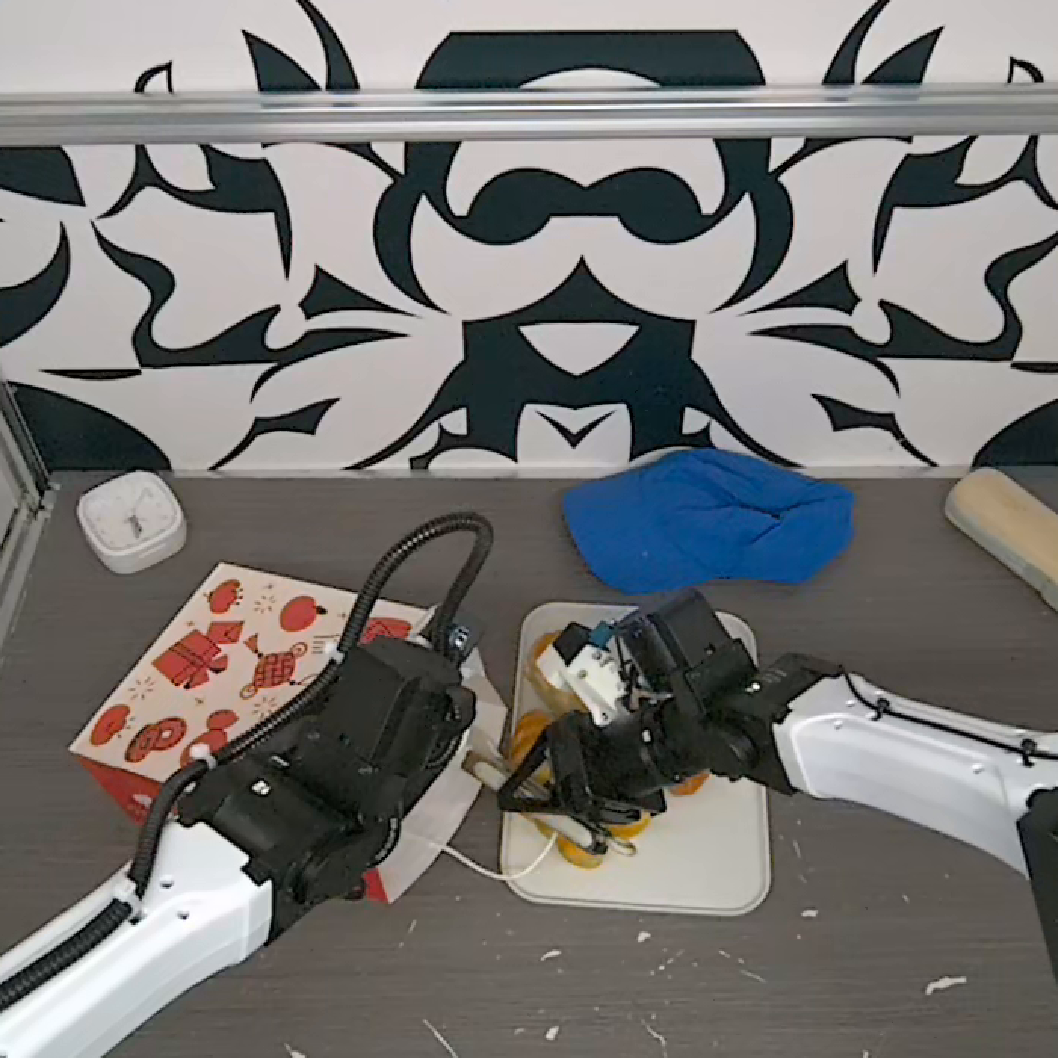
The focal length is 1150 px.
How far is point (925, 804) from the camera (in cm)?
59.8
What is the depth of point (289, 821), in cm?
56.3
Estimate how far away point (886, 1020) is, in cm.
86.6
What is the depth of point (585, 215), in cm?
104.3
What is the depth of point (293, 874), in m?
0.556
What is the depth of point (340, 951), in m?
0.903
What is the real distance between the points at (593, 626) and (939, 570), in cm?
47.3
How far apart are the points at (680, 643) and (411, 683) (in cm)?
21.0
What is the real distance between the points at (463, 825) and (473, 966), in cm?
10.8
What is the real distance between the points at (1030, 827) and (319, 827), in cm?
33.0
